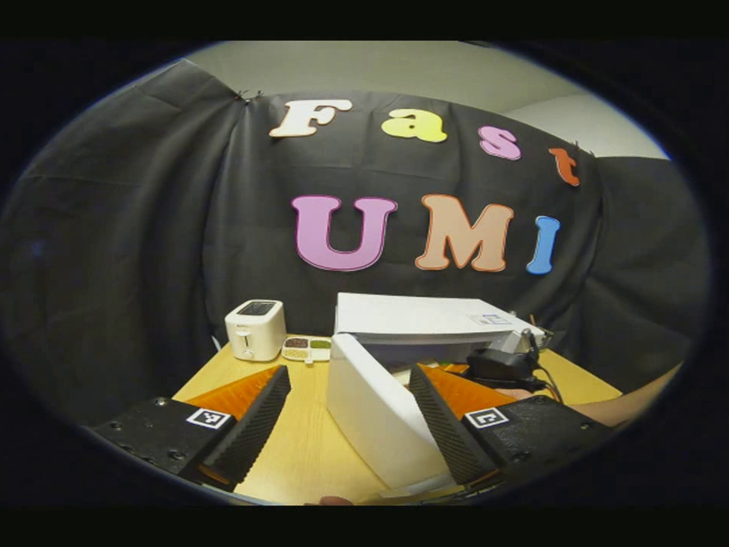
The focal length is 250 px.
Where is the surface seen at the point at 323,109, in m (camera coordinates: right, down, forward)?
(-0.123, -0.613, 0.612)

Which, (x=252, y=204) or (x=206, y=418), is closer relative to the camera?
(x=206, y=418)

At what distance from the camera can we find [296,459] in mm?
285

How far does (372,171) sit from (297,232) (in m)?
0.310

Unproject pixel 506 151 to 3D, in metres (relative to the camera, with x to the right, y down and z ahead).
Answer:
(0.531, -0.513, 0.677)

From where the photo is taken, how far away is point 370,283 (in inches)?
29.33

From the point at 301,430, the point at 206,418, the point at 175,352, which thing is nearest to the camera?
the point at 206,418

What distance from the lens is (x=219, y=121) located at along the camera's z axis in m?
0.539

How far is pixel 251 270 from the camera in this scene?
691mm

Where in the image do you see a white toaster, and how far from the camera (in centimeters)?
[256,328], 52.6 centimeters

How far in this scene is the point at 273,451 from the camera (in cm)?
29.1

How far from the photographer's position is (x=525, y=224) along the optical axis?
28.75 inches

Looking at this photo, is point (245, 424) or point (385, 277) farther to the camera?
point (385, 277)

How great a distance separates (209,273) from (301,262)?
316 mm

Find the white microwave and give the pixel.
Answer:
(425, 318)

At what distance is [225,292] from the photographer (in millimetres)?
690

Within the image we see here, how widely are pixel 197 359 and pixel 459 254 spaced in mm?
991

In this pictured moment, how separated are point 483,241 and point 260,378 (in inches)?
31.79

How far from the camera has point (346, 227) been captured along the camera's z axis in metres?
0.705

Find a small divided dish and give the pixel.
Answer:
(307, 348)
